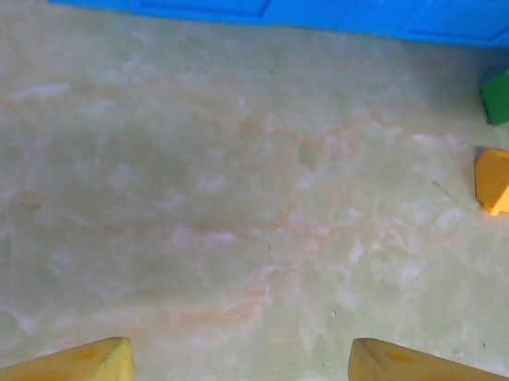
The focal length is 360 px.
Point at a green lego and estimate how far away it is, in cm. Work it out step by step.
Position in the image: (507, 92)
Opposite edges: (505, 71), (508, 124)
Size in the image = sqrt((508 - 505)^2 + (124 - 71)^2) = 53 px
True size: about 3.4 cm
Depth = focal length * true size / size in the image = 360 * 3.4 / 53 = 23.1 cm
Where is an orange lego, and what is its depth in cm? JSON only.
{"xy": [503, 172], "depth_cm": 22.3}
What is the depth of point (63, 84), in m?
0.195
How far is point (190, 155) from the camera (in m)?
0.204
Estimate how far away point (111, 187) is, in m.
0.193
